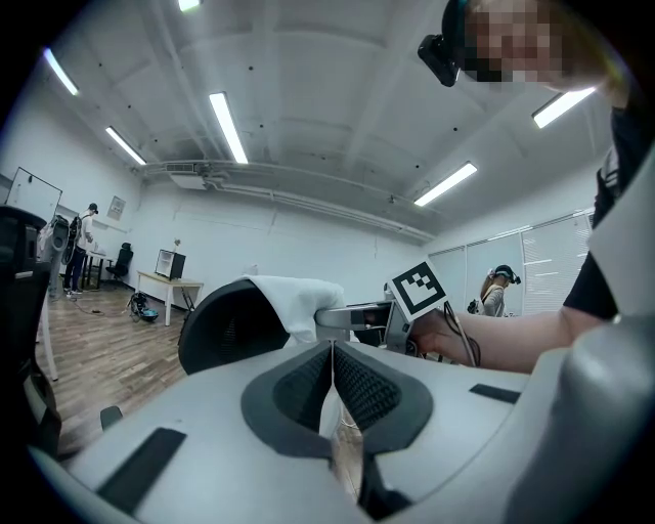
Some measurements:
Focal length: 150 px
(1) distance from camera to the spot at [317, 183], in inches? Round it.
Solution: 135 inches
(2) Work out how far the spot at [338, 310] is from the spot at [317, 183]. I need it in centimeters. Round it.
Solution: 377 centimeters
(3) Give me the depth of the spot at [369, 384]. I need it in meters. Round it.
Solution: 0.07 meters
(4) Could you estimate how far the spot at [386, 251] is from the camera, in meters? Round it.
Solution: 3.89 meters
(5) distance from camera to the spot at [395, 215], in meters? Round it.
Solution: 3.76 meters
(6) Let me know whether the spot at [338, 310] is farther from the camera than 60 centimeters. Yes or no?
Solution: no
